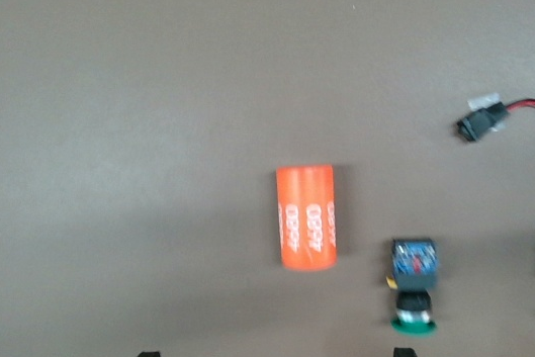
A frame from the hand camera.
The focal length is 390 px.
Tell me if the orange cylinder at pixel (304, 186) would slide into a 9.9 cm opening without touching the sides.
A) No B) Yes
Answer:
B)
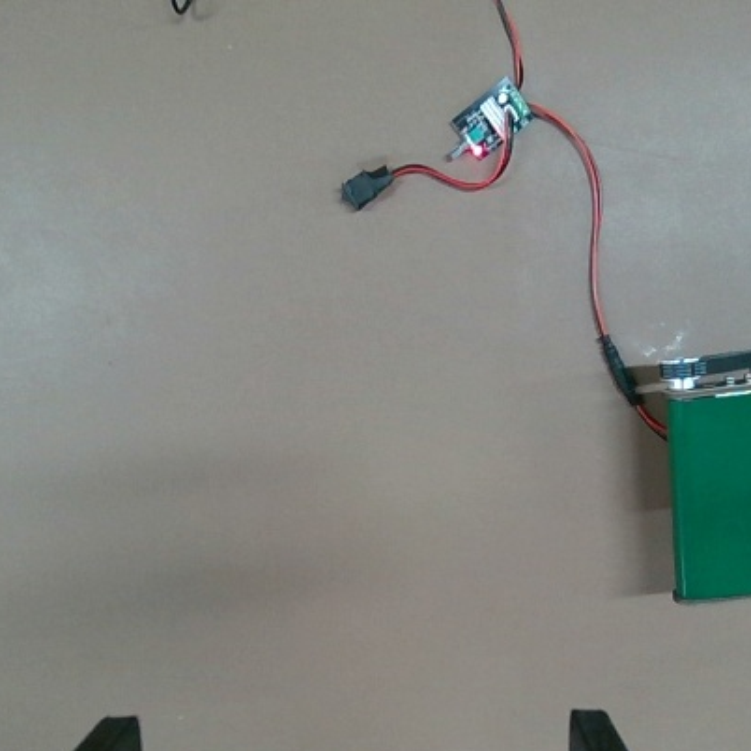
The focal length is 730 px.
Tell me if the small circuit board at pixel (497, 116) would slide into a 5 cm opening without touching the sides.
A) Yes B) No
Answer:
A)
